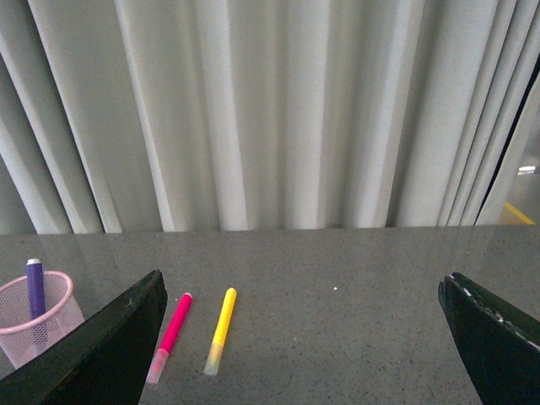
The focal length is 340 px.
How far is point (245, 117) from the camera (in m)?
0.562
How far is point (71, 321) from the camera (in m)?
0.380
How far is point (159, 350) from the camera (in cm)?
40.2
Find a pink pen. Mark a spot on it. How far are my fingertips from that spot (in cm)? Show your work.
Where the fingertips would meet: at (296, 282), depth ~ 10.0 cm
Pink pen: at (162, 350), depth ~ 40.3 cm
Forward = object depth - fingertip depth = 40.3 - 10.0 = 30.3 cm
Right of the fingertips ~ -13.8 cm
Down from the fingertips ~ 15.1 cm
Total distance = sqrt(forward**2 + right**2 + down**2) = sqrt(30.3**2 + (-13.8)**2 + 15.1**2) = 36.6 cm
